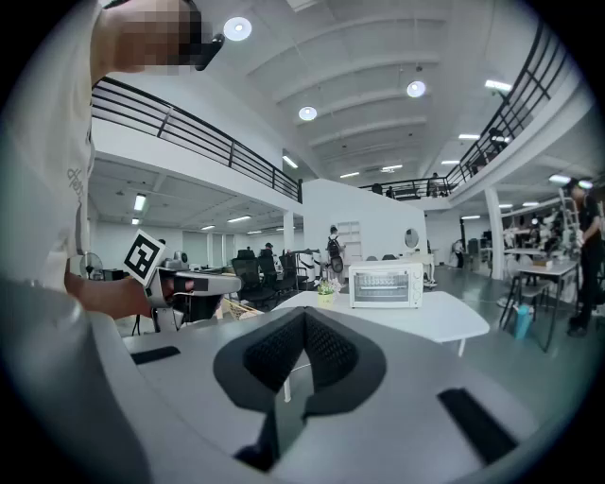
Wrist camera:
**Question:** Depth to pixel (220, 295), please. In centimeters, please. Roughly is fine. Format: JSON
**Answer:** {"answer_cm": 21}

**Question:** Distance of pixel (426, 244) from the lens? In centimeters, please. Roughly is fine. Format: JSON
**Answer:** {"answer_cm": 333}

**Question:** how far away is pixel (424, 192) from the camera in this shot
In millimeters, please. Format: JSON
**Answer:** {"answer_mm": 4769}

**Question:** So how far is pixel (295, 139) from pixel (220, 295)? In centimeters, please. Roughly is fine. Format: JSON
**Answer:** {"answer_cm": 655}

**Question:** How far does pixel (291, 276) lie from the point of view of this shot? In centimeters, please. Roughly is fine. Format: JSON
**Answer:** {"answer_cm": 319}

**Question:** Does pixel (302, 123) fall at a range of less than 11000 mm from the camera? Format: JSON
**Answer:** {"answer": true}

